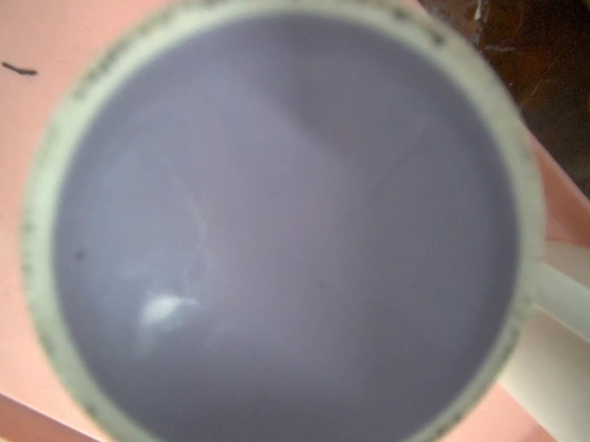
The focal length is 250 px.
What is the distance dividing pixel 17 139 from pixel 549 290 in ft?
0.703

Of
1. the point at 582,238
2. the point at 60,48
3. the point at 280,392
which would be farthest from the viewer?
the point at 582,238

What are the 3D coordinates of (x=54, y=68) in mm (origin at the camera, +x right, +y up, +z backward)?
(-97, 58, -102)

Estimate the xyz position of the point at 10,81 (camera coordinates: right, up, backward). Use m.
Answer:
(-0.115, 0.053, -0.102)

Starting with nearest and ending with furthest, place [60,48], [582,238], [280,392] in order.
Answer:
[280,392] → [60,48] → [582,238]

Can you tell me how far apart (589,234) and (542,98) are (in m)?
0.070

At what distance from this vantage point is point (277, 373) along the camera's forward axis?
0.078 m

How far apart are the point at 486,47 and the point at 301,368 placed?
0.149 meters

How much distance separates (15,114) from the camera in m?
0.105

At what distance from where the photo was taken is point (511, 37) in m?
0.112

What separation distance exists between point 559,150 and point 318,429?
0.166 m

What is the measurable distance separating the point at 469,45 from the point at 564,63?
0.048 metres

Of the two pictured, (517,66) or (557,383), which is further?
(517,66)

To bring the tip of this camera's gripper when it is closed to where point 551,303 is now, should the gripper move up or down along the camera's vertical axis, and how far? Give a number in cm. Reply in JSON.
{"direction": "up", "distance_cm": 2.5}

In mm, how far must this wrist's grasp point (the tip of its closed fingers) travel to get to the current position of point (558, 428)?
107

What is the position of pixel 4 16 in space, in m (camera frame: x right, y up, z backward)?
(-0.112, 0.074, -0.097)

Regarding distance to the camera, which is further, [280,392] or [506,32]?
[506,32]

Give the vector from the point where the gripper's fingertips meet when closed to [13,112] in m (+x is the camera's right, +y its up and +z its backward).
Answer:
(-0.117, 0.094, -0.011)

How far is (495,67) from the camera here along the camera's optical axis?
11.5cm

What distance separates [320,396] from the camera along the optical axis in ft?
0.230

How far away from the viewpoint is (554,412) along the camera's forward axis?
0.097 meters

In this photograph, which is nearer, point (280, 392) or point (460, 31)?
point (280, 392)

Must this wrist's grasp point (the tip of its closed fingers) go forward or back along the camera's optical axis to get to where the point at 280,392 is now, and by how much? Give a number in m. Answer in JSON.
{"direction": "back", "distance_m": 0.018}

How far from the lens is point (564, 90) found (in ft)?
0.391

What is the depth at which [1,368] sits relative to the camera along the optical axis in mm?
132

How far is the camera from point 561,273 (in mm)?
85

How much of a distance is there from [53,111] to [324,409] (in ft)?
0.477
